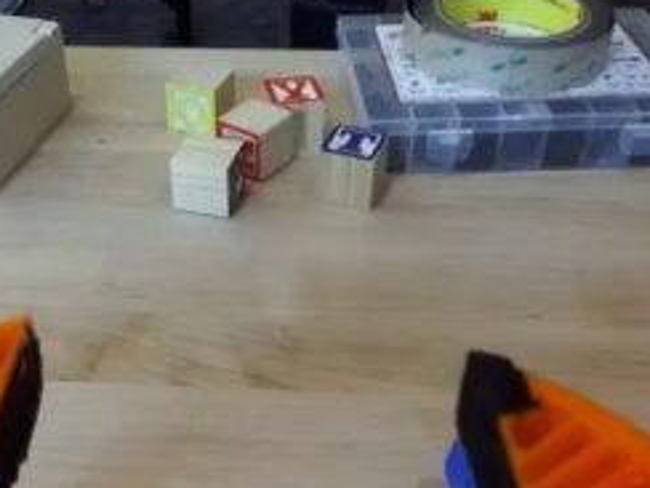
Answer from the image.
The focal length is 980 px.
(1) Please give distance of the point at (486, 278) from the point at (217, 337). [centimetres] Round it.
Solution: About 13 centimetres apart.
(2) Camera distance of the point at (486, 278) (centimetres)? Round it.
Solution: The point at (486, 278) sits about 46 centimetres away.
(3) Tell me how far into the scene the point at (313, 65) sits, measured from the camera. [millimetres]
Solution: It's about 635 millimetres away.
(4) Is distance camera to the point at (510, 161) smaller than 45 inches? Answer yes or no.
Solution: yes
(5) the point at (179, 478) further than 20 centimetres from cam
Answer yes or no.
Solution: yes
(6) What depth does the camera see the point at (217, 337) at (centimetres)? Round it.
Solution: About 42 centimetres.
